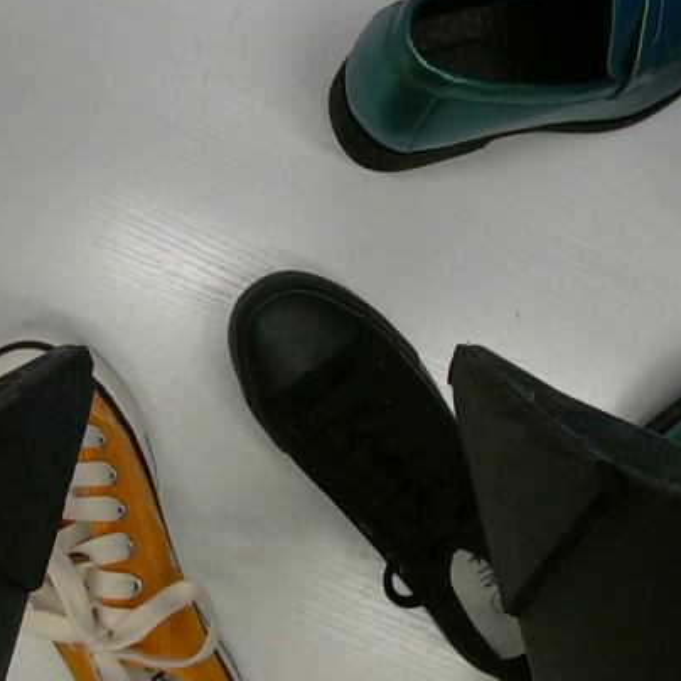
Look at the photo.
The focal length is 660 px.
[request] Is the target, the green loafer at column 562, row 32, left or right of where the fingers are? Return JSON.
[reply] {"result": "right"}
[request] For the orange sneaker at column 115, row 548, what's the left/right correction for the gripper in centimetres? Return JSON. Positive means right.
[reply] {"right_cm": -7.5}
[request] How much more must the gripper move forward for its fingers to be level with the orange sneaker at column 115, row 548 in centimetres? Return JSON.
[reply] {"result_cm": 1.2}
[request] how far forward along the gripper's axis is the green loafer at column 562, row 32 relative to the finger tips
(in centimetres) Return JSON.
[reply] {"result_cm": 24.5}
